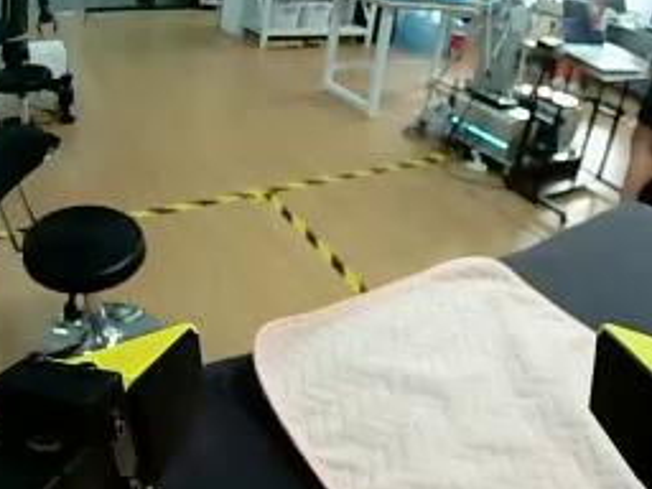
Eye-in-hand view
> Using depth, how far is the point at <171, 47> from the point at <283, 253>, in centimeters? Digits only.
249.9
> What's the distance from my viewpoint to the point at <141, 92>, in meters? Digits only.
2.867
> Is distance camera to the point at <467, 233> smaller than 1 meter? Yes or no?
No.
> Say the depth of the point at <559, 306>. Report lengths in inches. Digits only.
21.5
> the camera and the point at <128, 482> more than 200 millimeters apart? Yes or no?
No.
